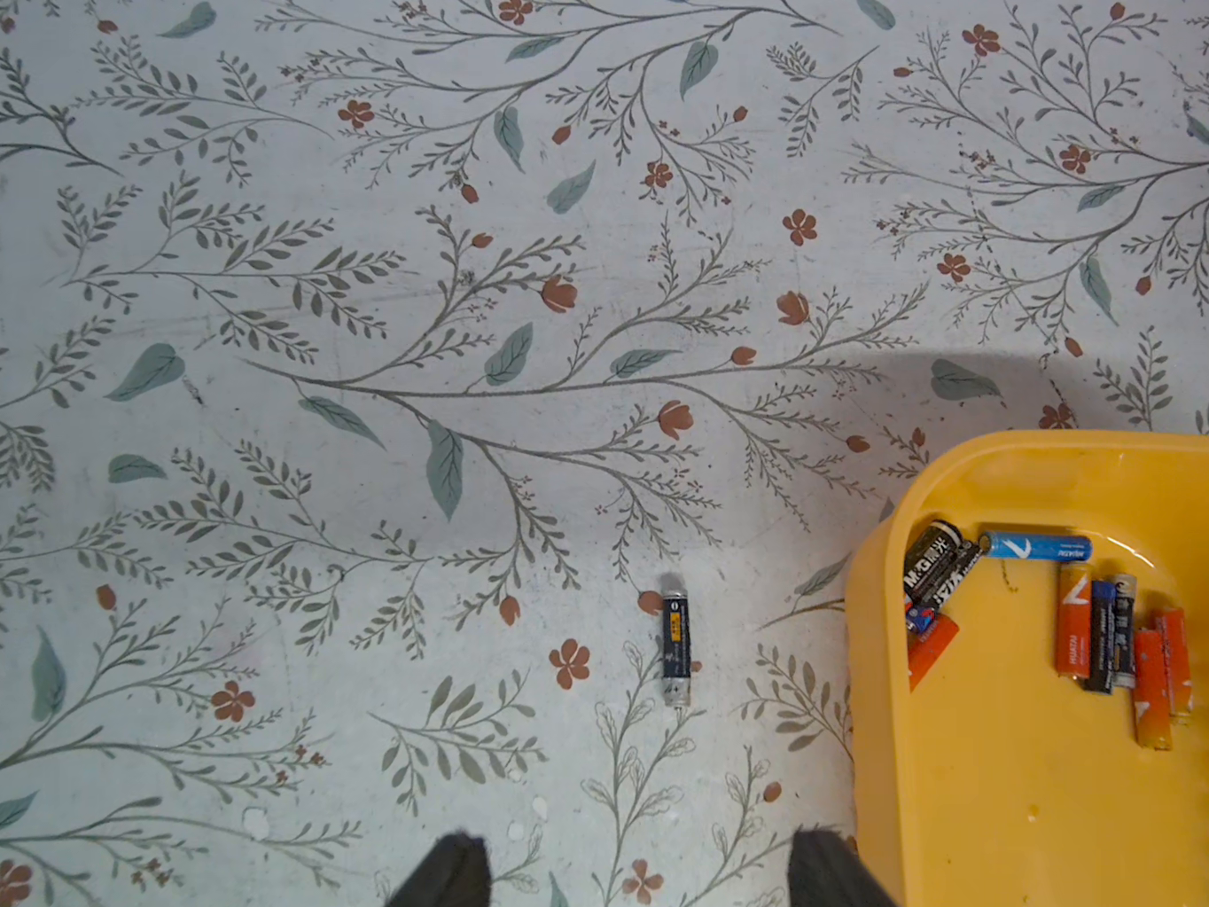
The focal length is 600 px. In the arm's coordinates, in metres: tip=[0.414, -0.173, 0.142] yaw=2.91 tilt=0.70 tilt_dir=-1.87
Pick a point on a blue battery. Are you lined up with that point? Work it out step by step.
Blue battery: at (999, 544)
Where the gripper would land if lowered vertically: (636, 752)
Gap right in the image ≈ 0.146 m
Gap up in the image ≈ 0.073 m
Image right, in the arm's axes = (cos(yaw), sin(yaw)) = (cos(2.91), sin(2.91)) = (-0.973, 0.230)
Image up, in the arm's axes = (-sin(yaw), cos(yaw)) = (-0.230, -0.973)
Move = gap right × image right + gap up × image up = 0.146 × (-0.973, 0.230) + 0.073 × (-0.230, -0.973) = (-0.159, -0.037) m
New position = tip + move = (0.414, -0.173) + (-0.159, -0.037) = (0.255, -0.210) m
Distance to move = √((-0.159)² + (-0.037)²) = 0.163 m
Lined up (within 0.02 m)? 0.163 ≥ 0.02, so no
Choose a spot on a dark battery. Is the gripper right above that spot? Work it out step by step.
Dark battery: at (1099, 681)
Where the gripper would land if lowered vertically: (636, 752)
Gap right in the image ≈ 0.179 m
Gap up in the image ≈ 0.023 m
Image right, in the arm's axes = (cos(yaw), sin(yaw)) = (cos(2.91), sin(2.91)) = (-0.973, 0.230)
Image up, in the arm's axes = (-sin(yaw), cos(yaw)) = (-0.230, -0.973)
Move = gap right × image right + gap up × image up = 0.179 × (-0.973, 0.230) + 0.023 × (-0.230, -0.973) = (-0.179, 0.019) m
New position = tip + move = (0.414, -0.173) + (-0.179, 0.019) = (0.235, -0.154) m
Distance to move = √((-0.179)² + 0.019²) = 0.180 m
Lined up (within 0.02 m)? 0.180 ≥ 0.02, so no
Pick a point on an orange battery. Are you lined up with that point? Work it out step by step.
Orange battery: at (1152, 722)
Where the gripper would land if lowered vertically: (636, 752)
Gap right in the image ≈ 0.198 m
Gap up in the image ≈ 0.009 m
Image right, in the arm's axes = (cos(yaw), sin(yaw)) = (cos(2.91), sin(2.91)) = (-0.973, 0.230)
Image up, in the arm's axes = (-sin(yaw), cos(yaw)) = (-0.230, -0.973)
Move = gap right × image right + gap up × image up = 0.198 × (-0.973, 0.230) + 0.009 × (-0.230, -0.973) = (-0.195, 0.037) m
New position = tip + move = (0.414, -0.173) + (-0.195, 0.037) = (0.219, -0.136) m
Distance to move = √((-0.195)² + 0.037²) = 0.198 m
Lined up (within 0.02 m)? 0.198 ≥ 0.02, so no
